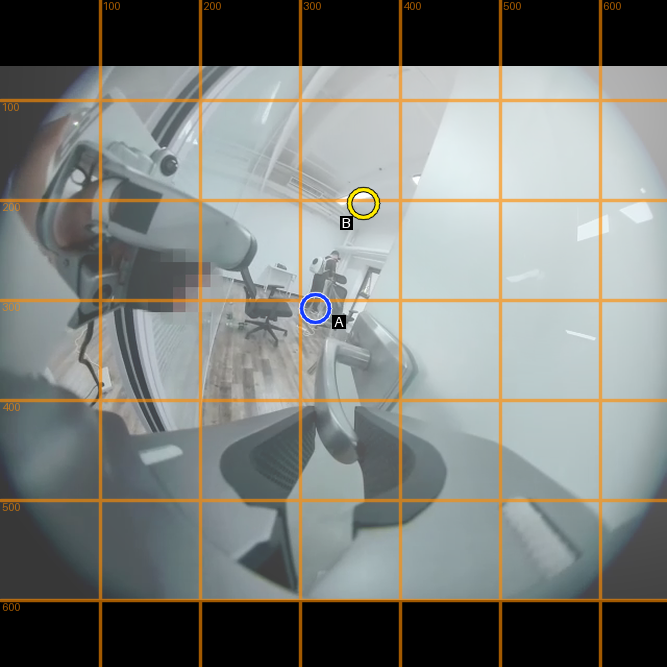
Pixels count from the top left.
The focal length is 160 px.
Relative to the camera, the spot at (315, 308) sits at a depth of 3.44 m.
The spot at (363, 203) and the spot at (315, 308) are 2.83 m apart.
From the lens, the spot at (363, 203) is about 3.18 m away.
